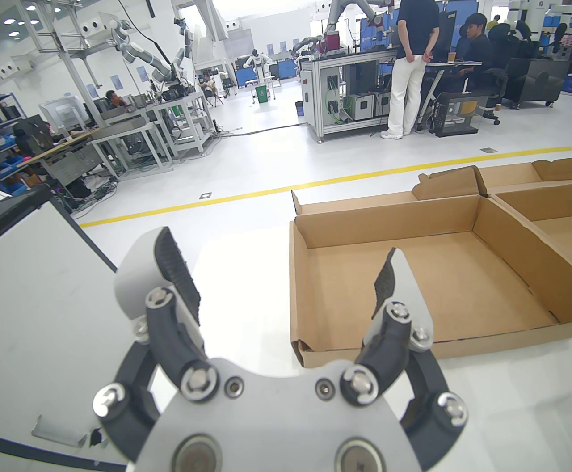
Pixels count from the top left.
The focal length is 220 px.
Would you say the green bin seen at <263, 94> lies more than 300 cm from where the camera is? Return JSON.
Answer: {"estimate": true}
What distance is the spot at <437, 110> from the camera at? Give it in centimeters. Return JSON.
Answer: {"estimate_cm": 241.3}
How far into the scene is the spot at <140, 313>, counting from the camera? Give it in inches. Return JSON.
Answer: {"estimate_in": 3.3}
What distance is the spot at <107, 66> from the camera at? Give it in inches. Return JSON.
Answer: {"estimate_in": 145.6}
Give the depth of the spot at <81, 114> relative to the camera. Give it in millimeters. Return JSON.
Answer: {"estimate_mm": 3117}
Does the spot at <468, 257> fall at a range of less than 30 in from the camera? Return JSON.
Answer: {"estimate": true}
